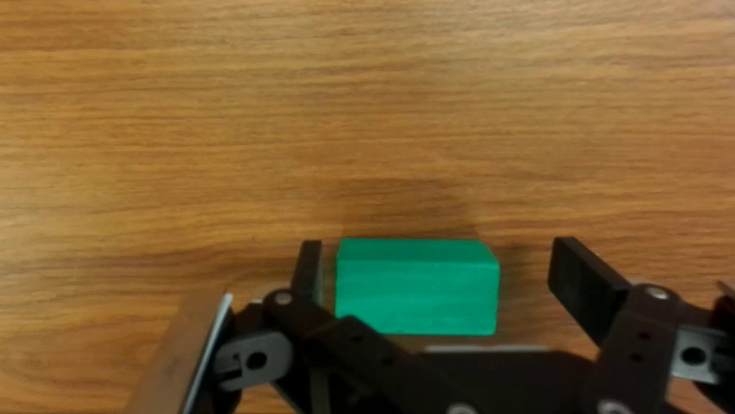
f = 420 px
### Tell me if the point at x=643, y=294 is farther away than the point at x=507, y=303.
No

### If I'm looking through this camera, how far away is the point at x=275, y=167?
181 mm

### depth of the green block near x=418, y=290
160 mm

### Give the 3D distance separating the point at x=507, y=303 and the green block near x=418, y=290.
54 mm

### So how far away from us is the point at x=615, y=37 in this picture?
165 mm

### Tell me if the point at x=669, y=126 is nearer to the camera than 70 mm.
No

